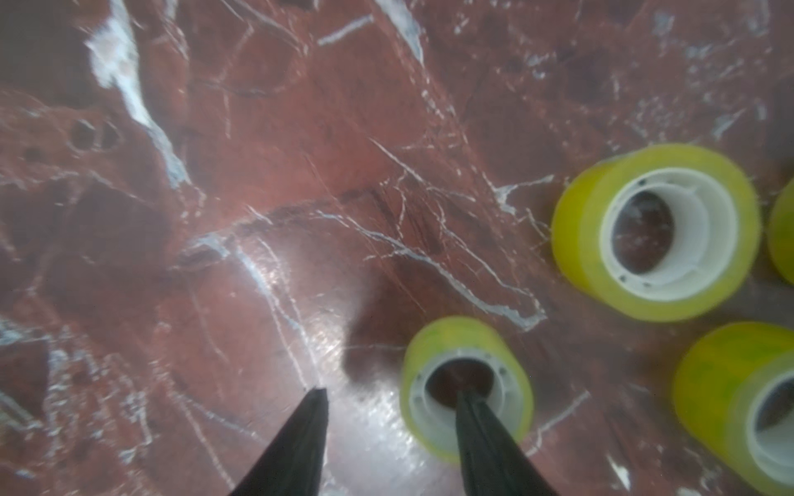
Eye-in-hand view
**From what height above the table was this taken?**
The camera is at 10.6 centimeters.

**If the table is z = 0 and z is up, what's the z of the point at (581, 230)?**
It's 1.7 centimeters up.

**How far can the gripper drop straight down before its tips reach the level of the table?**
The drop is 1.6 centimeters.

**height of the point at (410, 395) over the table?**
It's 1.8 centimeters up.

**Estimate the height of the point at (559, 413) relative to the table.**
Its height is 0.0 centimeters.

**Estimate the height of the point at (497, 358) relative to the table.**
Its height is 1.5 centimeters.

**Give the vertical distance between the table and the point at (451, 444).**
Its height is 1.5 centimeters.

